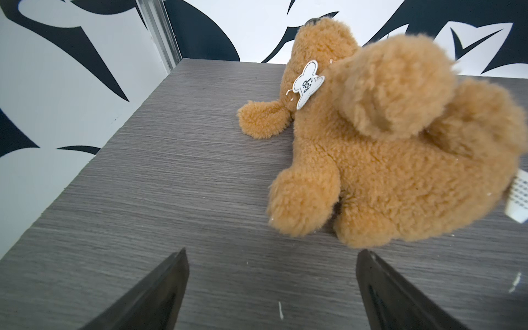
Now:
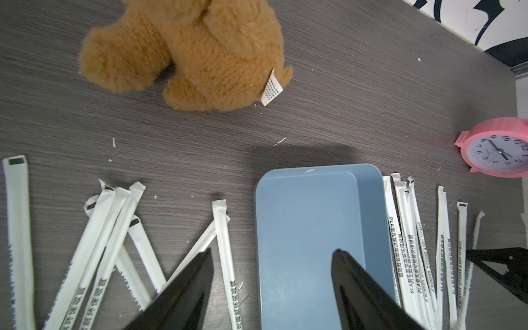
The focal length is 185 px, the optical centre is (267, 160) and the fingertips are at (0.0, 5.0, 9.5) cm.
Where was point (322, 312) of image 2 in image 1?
out of view
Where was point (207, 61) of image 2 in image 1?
[416, 175]
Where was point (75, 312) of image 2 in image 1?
out of view
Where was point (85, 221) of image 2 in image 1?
out of view
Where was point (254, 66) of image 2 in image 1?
[498, 167]
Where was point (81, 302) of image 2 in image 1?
out of view
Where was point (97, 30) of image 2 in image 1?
[287, 171]
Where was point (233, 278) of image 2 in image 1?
out of view
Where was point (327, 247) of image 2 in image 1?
out of view
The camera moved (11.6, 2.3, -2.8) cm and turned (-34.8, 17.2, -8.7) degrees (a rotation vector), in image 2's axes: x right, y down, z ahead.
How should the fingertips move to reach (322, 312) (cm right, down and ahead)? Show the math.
Match in image 1: out of view, so can't triangulate
Estimated depth ≈ 24.3 cm
Right of the camera ≈ 7.3 cm
Down from the camera ≈ 18.8 cm
From the fingertips = (right, down, depth) − fingertips = (7.3, 18.8, 24.3) − (0.0, 5.0, 9.5) = (7.3, 13.8, 14.8) cm
Would closing now pinch that exact spot? no
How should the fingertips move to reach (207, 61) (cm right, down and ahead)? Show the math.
Match in image 1: (416, 175)
Lens distortion: small
Corrected for the turn = (416, 175) rotated by (34.8, -17.2, 8.7) degrees = (354, 79)
Disparity in x = 354 − 207 = 147 px
Pixels from centre = 354 − 267 = 87 px
Depth = (focal length × move right − pixels from centre × move ahead) / disparity = (185 × 11.6 − 87 × (-2.8)) / 147 = (2146 − (-243.6)) / 147 = 2389.6 / 147 = 16.3 cm
Right of the camera ≈ -5.3 cm
Down from the camera ≈ -8.2 cm
From the fingertips = (right, down, depth) − fingertips = (-5.3, -8.2, 16.3) − (0.0, 5.0, 9.5) = (-5.3, -13.2, 6.8) cm
Would closing now pinch that exact spot? no
